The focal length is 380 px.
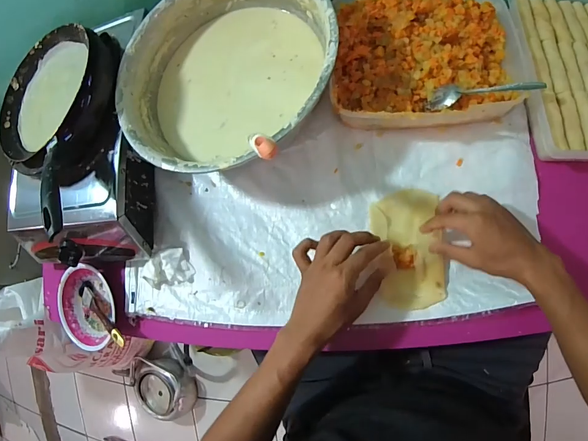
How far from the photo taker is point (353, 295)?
16.63 inches

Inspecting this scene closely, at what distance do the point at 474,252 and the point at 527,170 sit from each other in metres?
0.177

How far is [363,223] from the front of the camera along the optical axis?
495mm

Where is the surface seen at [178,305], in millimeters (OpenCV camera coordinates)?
(-173, 124, 530)

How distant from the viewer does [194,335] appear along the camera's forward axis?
53.3 cm

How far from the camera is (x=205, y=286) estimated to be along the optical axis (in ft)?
1.746

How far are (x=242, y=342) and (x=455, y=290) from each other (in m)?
0.306

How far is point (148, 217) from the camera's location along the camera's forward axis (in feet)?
1.750

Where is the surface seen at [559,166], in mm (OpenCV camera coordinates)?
(372, -74, 433)

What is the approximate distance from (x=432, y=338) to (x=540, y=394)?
0.857 metres

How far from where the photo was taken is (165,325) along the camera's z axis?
1.762 feet

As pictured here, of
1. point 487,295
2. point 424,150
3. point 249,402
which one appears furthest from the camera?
point 424,150

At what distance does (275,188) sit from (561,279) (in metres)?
0.383

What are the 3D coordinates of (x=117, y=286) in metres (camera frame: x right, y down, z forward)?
(-0.295, 0.109, 0.569)

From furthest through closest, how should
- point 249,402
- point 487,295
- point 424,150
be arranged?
point 424,150
point 487,295
point 249,402

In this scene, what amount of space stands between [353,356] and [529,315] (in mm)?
258

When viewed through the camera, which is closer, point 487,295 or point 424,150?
point 487,295

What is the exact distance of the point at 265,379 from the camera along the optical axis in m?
0.405

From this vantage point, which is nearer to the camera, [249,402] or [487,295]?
[249,402]

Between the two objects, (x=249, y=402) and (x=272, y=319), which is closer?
(x=249, y=402)

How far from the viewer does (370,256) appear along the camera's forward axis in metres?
0.435

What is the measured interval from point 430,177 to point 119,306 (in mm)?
520

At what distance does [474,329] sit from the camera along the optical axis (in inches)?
17.37
